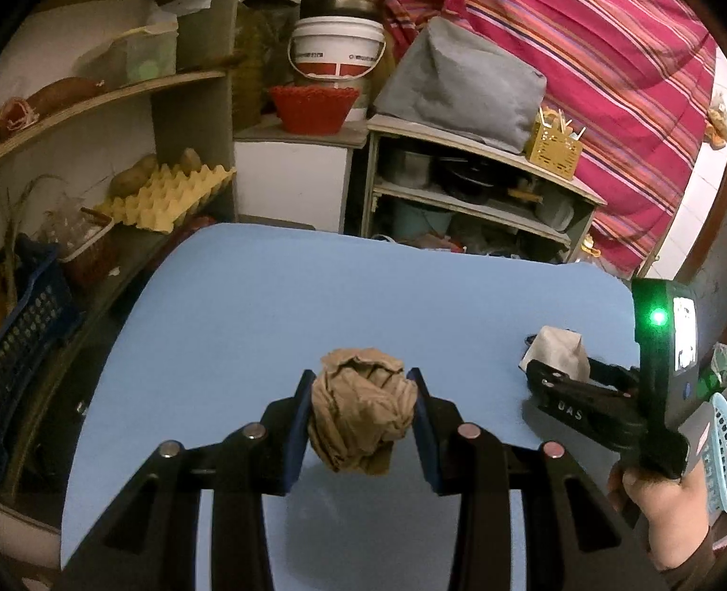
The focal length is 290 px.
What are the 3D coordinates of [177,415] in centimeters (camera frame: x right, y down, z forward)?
(-13.7, 8.7, 16.9)

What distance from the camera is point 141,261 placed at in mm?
408

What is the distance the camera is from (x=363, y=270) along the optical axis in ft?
0.993

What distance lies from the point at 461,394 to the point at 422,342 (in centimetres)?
5.6

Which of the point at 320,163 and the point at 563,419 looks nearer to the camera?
the point at 563,419

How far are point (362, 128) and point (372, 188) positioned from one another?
18.3 centimetres

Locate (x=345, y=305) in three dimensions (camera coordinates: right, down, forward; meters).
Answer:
(-0.016, 0.009, 0.267)

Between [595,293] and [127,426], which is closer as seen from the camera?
[127,426]

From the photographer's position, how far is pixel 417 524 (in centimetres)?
14.0

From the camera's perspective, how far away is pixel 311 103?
0.593 meters

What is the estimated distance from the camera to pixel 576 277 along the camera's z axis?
362 millimetres

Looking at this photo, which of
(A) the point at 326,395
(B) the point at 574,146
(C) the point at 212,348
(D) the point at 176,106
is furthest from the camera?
(B) the point at 574,146

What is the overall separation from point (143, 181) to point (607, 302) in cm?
97.4

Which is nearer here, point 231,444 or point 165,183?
point 231,444

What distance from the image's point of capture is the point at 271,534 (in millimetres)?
125

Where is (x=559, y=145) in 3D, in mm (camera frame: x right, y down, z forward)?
(574, -441, 628)

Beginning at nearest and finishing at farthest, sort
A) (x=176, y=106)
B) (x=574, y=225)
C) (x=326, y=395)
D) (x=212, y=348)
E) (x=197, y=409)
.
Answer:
(x=326, y=395)
(x=197, y=409)
(x=212, y=348)
(x=176, y=106)
(x=574, y=225)

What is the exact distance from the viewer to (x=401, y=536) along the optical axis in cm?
13.4

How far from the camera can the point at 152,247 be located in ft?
1.424

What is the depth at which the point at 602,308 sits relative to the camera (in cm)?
31.9

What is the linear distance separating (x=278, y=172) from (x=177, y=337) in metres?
0.590

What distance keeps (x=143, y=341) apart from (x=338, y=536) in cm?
22.4

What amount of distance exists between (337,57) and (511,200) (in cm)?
74.9
